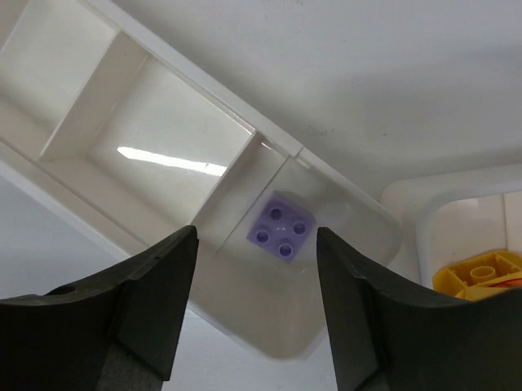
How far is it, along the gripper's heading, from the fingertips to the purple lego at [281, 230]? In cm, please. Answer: 3.0 cm
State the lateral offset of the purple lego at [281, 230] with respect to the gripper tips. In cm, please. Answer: Right: 1.4 cm
